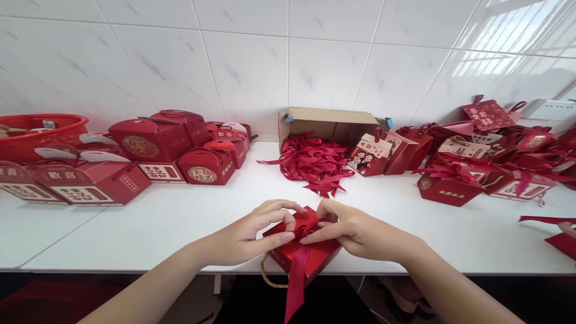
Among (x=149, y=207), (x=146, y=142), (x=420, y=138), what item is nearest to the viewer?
(x=146, y=142)

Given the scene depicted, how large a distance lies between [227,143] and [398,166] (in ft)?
1.745

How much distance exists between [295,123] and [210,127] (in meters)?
0.313

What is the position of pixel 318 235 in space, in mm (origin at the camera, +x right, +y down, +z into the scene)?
(38, 120, 198)

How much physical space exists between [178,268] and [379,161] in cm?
50.8

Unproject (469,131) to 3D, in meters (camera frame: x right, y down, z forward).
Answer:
(0.620, -0.141, 0.503)

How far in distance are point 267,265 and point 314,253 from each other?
11.9 cm

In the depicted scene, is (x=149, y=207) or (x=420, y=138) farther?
(x=420, y=138)

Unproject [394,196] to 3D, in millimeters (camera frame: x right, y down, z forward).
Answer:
(290, 126, 419)

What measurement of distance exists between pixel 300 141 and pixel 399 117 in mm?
431

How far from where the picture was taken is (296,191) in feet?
1.437

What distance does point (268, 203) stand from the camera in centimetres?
23.9

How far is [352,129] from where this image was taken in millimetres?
684

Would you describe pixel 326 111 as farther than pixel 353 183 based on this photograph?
Yes

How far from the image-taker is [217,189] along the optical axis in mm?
449

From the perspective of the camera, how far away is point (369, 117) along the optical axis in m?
0.544

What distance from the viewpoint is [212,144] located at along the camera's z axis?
48.4 centimetres

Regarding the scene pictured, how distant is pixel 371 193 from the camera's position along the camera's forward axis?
17.01 inches

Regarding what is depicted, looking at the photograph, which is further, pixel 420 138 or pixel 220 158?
pixel 420 138

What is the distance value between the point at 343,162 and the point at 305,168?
13.1cm

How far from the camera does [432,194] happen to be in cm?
39.5

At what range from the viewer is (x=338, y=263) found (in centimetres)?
25.5

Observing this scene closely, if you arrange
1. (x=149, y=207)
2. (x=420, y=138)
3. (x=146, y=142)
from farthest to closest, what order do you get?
1. (x=420, y=138)
2. (x=149, y=207)
3. (x=146, y=142)
